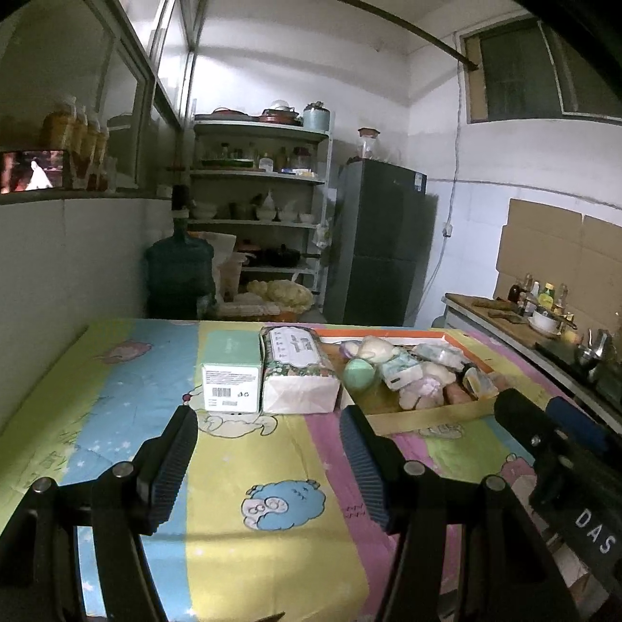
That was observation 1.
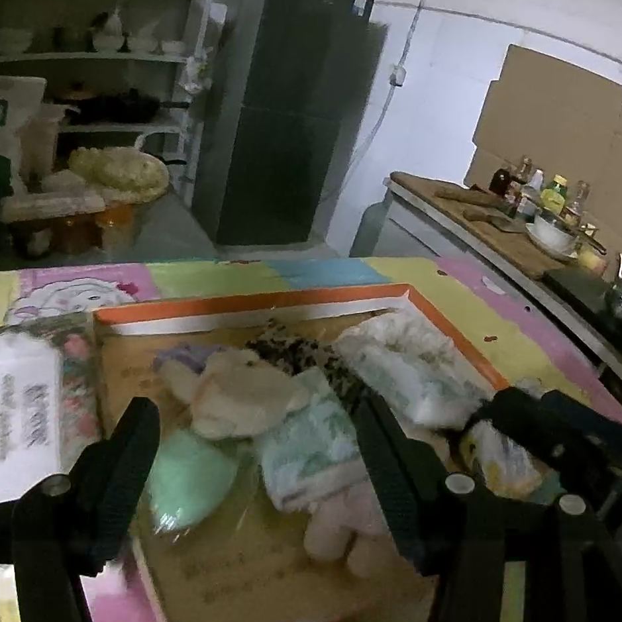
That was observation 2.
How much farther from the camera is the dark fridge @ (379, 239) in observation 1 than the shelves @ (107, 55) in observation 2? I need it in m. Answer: 0.526 m
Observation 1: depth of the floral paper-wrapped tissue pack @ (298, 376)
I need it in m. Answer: About 0.314 m
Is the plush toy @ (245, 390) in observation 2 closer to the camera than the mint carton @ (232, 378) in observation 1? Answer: Yes
